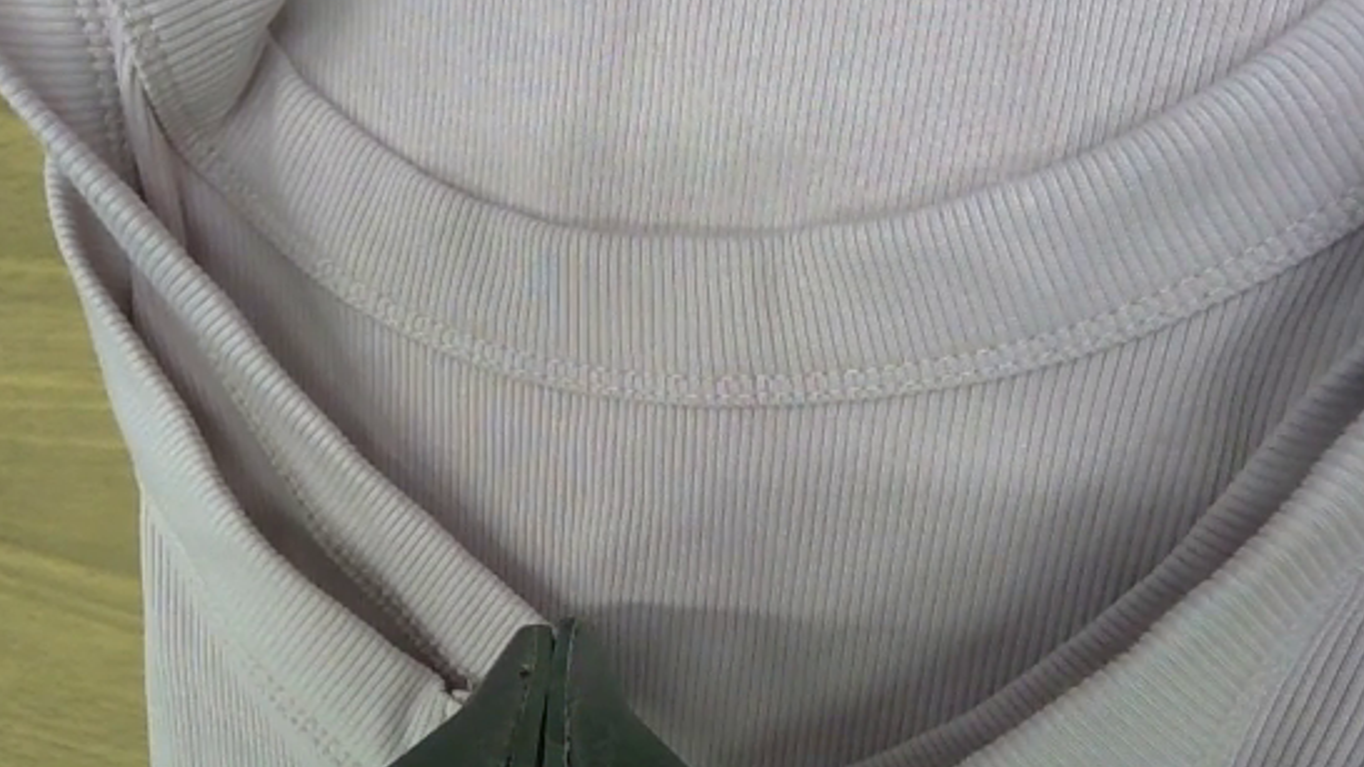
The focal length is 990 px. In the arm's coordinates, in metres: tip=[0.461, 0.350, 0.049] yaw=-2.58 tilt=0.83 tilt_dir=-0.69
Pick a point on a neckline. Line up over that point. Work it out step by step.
Neckline: pixel (1062, 263)
Where the gripper would land: (578, 636)
Gap right in the picture ≈ 0.068 m
Gap up in the picture ≈ 0.054 m
Picture right, in the arm's axes = (cos(yaw), sin(yaw)) = (cos(-2.58), sin(-2.58)) = (-0.846, -0.533)
Picture up, in the arm's axes = (-sin(yaw), cos(yaw)) = (0.533, -0.846)
Move = gap right * picture right + gap up * picture up = 0.068 * (-0.846, -0.533) + 0.054 * (0.533, -0.846) = (-0.029, -0.082) m
Goal = tip + move = (0.461, 0.350) + (-0.029, -0.082) = (0.432, 0.268) m
Distance to move = sqrt((-0.029)^2 + (-0.082)^2) = 0.087 m
Lined up to begin with (within 0.02 m)? 0.087 >= 0.02, so no
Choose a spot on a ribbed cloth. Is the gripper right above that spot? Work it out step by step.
Ribbed cloth: pixel (863, 313)
Where the gripper would land: (578, 636)
Gap right in the picture ≈ 0.043 m
Gap up in the picture ≈ 0.048 m
Picture right, in the arm's axes = (cos(yaw), sin(yaw)) = (cos(-2.58), sin(-2.58)) = (-0.846, -0.533)
Picture up, in the arm's axes = (-sin(yaw), cos(yaw)) = (0.533, -0.846)
Move = gap right * picture right + gap up * picture up = 0.043 * (-0.846, -0.533) + 0.048 * (0.533, -0.846) = (-0.011, -0.064) m
Goal = tip + move = (0.461, 0.350) + (-0.011, -0.064) = (0.450, 0.286) m
Distance to move = sqrt((-0.011)^2 + (-0.064)^2) = 0.065 m
Lined up (within 0.02 m)? 0.065 >= 0.02, so no
